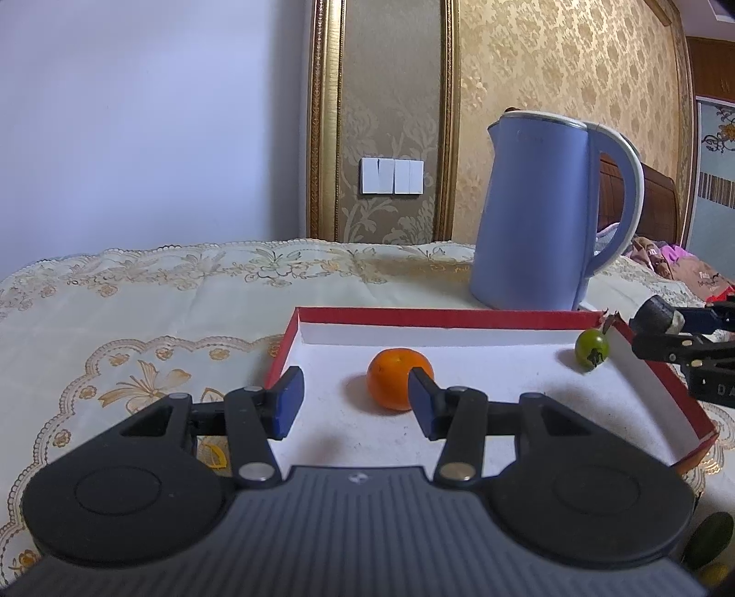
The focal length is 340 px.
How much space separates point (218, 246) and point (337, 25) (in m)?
0.582

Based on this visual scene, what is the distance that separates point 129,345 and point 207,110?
0.671 m

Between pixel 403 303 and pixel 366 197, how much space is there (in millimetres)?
518

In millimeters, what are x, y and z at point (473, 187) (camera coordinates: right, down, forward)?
(360, -319, 993)

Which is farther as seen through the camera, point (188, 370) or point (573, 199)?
point (573, 199)

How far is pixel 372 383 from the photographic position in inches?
8.52

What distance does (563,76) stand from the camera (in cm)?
96.9

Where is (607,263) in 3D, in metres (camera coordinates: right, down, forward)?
(0.280, -0.030, 0.311)

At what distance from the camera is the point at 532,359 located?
274 millimetres

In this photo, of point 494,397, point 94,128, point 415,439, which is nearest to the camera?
point 415,439

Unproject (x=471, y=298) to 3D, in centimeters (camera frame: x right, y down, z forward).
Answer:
(14.0, 1.0, 40.6)

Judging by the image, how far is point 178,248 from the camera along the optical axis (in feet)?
1.775

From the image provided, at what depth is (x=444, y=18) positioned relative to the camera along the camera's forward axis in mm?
705

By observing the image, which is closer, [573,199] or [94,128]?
[573,199]

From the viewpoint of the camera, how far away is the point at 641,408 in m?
0.201

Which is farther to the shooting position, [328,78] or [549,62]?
[549,62]

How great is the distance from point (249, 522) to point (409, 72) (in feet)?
3.070

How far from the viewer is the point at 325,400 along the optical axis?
0.231 meters

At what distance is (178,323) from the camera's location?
31.5 cm

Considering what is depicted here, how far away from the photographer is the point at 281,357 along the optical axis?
23.1cm

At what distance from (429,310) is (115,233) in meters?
0.827

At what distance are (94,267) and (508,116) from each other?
0.644 meters

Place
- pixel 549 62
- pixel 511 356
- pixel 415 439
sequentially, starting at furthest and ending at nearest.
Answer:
pixel 549 62
pixel 511 356
pixel 415 439
